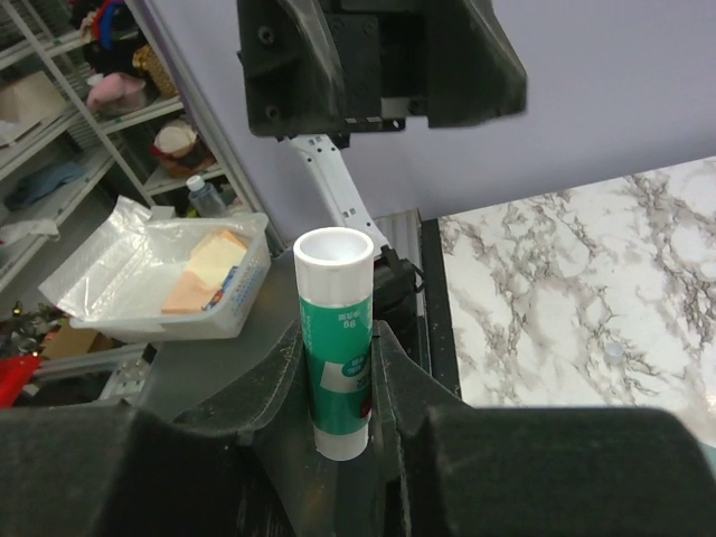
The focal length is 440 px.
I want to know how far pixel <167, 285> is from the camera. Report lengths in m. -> About 0.885 metres.
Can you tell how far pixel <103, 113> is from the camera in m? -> About 2.266 metres.
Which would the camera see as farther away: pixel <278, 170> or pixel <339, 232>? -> Pixel <278, 170>.
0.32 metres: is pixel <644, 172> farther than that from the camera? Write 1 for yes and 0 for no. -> 1
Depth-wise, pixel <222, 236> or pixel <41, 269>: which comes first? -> Pixel <222, 236>.
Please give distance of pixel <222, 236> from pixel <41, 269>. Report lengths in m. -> About 1.775 metres.
